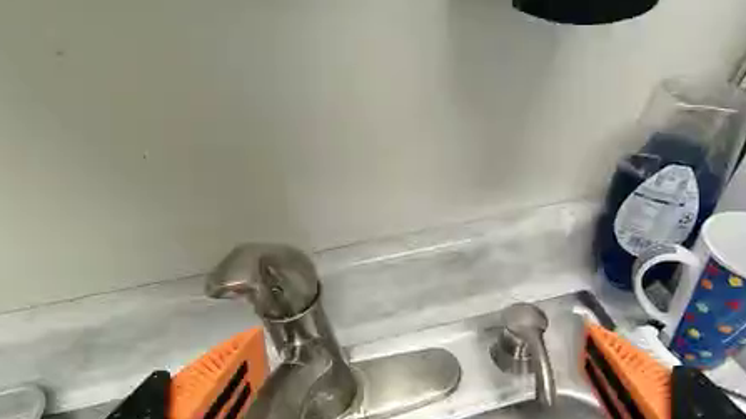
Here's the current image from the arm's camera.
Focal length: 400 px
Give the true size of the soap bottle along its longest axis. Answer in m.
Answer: 0.21
